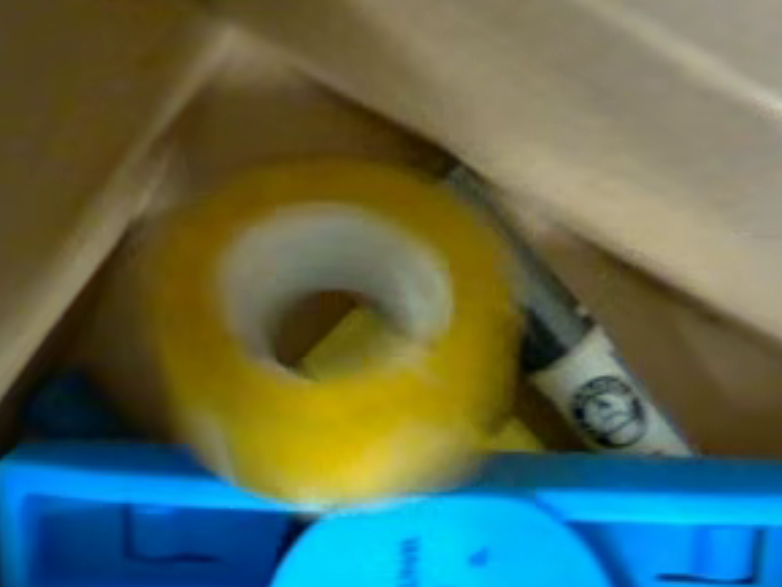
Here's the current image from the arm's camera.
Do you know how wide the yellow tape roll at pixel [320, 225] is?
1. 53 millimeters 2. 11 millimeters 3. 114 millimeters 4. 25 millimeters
1
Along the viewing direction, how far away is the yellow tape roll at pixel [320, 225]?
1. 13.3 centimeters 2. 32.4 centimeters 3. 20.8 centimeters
1
